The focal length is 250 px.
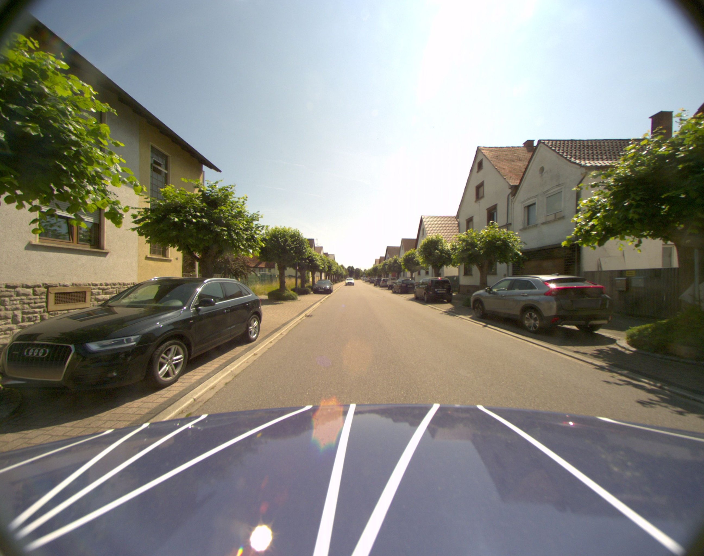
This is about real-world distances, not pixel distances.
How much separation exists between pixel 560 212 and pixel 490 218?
20.6 ft

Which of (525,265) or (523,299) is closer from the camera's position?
(523,299)

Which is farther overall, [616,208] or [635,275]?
[635,275]

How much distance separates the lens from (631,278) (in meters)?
9.16

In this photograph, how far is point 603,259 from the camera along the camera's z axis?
1098 cm

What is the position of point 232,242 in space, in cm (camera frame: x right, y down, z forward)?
(-354, -112, 723)

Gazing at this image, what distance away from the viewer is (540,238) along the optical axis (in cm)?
1352

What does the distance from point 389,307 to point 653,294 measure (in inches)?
395

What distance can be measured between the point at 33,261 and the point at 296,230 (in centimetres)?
1125

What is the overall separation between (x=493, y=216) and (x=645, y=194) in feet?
49.2

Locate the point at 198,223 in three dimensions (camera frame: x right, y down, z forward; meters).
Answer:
(-4.37, -1.60, 6.96)

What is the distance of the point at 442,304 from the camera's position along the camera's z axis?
15614 millimetres

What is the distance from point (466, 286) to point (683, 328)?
58.6ft

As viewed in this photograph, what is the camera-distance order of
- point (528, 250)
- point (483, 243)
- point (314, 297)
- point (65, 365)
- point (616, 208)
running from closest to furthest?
point (65, 365), point (616, 208), point (483, 243), point (528, 250), point (314, 297)

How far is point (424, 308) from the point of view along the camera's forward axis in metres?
14.1

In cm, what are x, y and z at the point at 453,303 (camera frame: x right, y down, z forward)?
(649, 146, 1599)

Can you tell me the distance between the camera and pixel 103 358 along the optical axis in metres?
2.90

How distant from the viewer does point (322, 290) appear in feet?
79.1

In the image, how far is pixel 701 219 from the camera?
4.06m

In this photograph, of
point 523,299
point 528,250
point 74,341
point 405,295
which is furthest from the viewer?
point 405,295

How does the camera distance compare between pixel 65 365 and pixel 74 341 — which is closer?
pixel 65 365

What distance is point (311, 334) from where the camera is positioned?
7.67 metres

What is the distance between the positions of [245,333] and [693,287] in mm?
9284
